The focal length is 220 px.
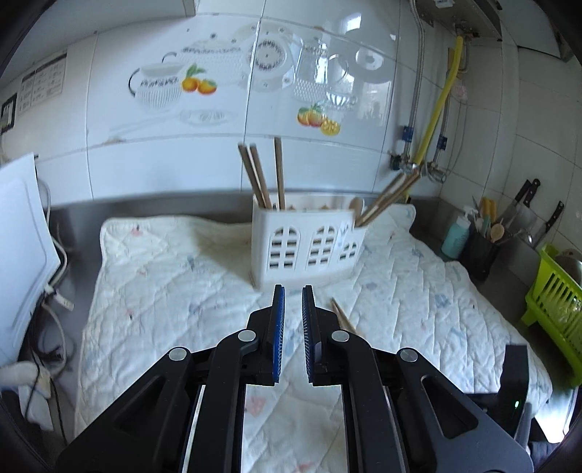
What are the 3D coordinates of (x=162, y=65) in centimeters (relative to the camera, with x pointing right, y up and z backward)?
(-23.1, 29.9, -25.8)

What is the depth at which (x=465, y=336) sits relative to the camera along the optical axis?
28.5 cm

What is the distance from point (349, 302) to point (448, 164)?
2.024ft

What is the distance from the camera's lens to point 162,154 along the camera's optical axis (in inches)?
13.61

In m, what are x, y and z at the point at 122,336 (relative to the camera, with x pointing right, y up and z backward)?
(-0.235, -0.139, -0.218)

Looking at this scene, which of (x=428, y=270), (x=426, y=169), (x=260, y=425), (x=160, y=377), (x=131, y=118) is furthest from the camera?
(x=426, y=169)

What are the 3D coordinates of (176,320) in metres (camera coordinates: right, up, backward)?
(-0.166, -0.120, -0.270)

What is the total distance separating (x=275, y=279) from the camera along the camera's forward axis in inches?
13.76

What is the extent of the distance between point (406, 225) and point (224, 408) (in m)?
0.673

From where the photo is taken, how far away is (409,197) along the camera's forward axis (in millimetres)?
588

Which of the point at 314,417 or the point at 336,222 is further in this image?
the point at 336,222

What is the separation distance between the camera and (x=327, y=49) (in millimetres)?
336

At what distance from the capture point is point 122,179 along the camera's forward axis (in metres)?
0.334

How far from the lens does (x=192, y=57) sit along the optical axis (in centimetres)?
27.2

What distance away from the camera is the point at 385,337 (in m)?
0.293

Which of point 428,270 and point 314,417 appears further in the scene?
point 428,270

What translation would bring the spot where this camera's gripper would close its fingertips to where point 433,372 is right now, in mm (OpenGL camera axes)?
(47, -11, 77)

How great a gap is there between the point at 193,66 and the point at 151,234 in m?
0.325

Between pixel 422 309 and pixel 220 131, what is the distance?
0.497 meters

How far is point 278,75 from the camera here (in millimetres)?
342

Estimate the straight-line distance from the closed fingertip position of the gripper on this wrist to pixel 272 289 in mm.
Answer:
236

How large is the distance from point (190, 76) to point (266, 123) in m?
0.176

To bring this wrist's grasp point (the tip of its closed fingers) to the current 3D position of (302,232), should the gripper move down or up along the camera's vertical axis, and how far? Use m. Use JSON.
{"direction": "up", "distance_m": 0.039}

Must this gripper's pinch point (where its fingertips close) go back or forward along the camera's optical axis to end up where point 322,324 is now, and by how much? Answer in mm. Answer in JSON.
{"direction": "back", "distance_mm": 41}

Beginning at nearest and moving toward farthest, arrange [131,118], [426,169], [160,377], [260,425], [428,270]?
1. [160,377]
2. [260,425]
3. [131,118]
4. [428,270]
5. [426,169]

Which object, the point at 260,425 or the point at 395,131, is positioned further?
the point at 395,131

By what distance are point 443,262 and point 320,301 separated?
0.379 metres
